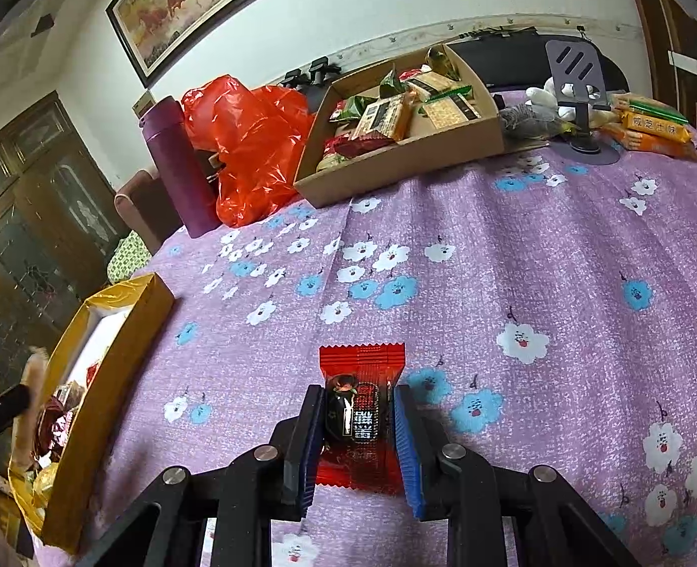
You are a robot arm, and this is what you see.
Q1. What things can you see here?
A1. A small red packet, a bottle, a plastic bag, two boxes of packaged snacks and sweets, a stand, and a framed picture.

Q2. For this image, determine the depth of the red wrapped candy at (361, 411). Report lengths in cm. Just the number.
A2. 10.8

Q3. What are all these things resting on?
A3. They are on a table covered with a flower-patterned cloth.

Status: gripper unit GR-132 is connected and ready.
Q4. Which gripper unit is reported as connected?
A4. The connected gripper unit is GR-132.

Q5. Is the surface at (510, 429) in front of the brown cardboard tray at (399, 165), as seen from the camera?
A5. Yes

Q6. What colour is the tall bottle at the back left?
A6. The tall bottle is purple.

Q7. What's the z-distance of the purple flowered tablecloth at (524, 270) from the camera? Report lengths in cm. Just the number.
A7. 15.7

